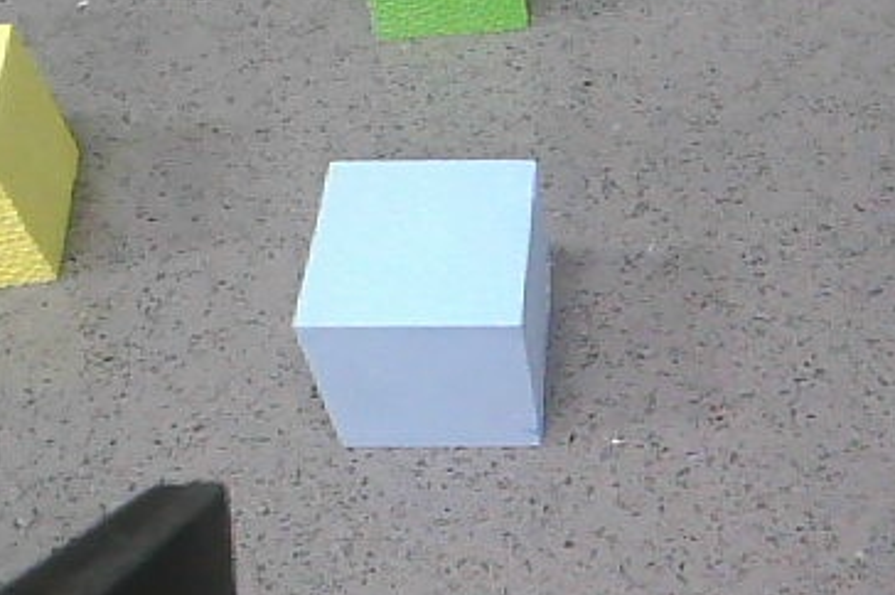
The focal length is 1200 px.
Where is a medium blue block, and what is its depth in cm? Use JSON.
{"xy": [421, 323], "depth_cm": 31.1}
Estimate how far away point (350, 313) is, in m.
0.314
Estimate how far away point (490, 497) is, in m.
0.347
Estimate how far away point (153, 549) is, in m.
0.090
